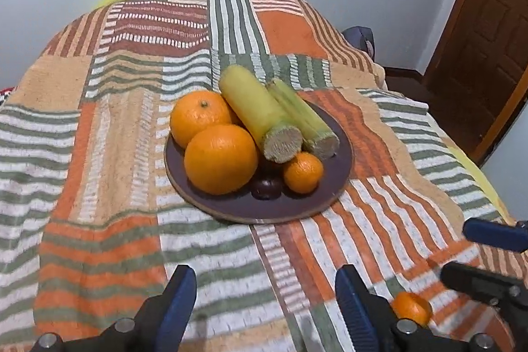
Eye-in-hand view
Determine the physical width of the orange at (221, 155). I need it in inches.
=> 2.4 inches
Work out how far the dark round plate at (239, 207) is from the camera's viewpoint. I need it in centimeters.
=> 24.1 centimeters
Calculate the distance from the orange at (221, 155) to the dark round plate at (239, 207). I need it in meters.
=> 0.049 meters
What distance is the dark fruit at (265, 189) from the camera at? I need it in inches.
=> 9.8 inches
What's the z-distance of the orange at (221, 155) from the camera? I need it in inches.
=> 8.5 inches
